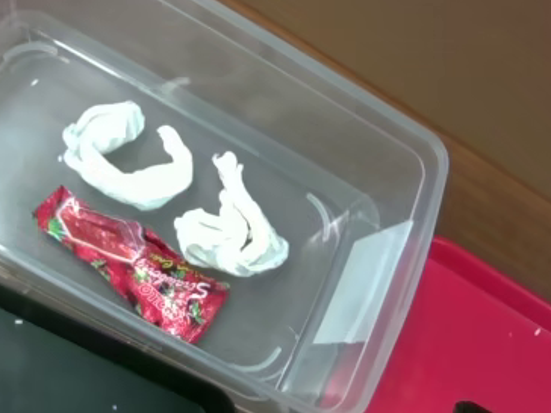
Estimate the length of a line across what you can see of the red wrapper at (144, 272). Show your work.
Actual span ≈ 13.5 cm
Opposite edges: (44, 201), (212, 320)
Span in the image = sqrt((212 - 44)^2 + (320 - 201)^2) = 206 px
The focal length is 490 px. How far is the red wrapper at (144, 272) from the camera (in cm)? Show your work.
Depth = focal length * actual span / span in the image = 490 * 13.5 / 206 = 32.1 cm
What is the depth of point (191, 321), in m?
0.321
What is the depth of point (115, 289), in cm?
32.4
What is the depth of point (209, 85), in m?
0.352
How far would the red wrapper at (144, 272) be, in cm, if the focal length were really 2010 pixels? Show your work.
Depth = focal length * actual span / span in the image = 2010 * 13.5 / 206 = 131.7 cm
